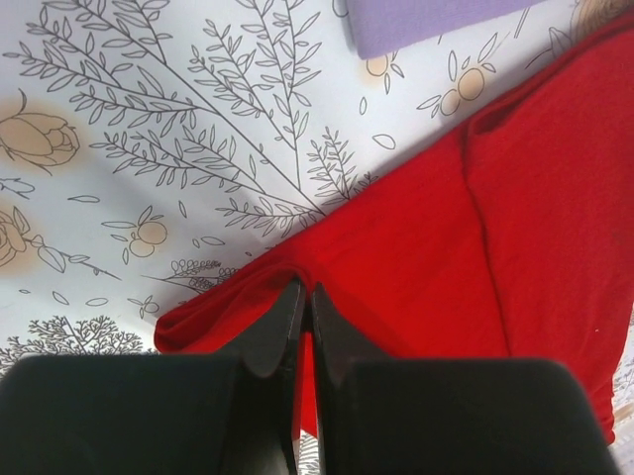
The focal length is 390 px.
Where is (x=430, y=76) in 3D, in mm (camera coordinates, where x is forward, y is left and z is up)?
(138, -43, 59)

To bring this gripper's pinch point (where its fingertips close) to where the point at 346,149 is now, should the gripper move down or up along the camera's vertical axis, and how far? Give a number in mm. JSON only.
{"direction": "up", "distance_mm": 52}

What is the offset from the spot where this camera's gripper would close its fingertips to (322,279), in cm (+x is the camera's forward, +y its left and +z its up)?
(2.4, -0.7, 0.1)

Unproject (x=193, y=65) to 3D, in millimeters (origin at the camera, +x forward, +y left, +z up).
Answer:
(111, 33, 51)

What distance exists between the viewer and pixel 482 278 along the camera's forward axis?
0.219m

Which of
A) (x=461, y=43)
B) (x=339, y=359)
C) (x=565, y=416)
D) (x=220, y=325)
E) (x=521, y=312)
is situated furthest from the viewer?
(x=521, y=312)

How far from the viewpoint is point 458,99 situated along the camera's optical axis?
14.8cm

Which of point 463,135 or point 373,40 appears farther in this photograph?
point 463,135

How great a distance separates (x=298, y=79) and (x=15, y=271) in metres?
0.114

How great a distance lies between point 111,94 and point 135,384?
0.102 meters

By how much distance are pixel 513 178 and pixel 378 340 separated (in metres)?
0.110

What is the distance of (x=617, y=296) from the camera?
0.926 ft

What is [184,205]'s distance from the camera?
13.6 centimetres

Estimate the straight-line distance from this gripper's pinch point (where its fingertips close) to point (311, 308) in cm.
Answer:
3.2

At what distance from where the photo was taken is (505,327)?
258 millimetres

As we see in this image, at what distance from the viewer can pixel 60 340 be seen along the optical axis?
0.499ft

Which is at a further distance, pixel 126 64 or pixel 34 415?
pixel 126 64

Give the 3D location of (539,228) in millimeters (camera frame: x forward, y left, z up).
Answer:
(204, -122, 7)

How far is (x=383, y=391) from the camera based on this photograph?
32 millimetres

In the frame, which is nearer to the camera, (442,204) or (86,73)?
(86,73)

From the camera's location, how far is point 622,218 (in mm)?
223

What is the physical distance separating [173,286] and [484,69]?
14.6 cm

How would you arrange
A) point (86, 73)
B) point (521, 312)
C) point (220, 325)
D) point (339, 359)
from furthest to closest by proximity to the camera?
point (521, 312) → point (220, 325) → point (86, 73) → point (339, 359)

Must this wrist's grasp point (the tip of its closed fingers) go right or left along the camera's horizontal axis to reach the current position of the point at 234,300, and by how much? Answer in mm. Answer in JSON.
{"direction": "left", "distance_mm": 29}

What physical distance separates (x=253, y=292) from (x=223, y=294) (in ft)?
0.040

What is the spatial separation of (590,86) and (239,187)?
0.146m

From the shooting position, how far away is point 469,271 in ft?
0.692
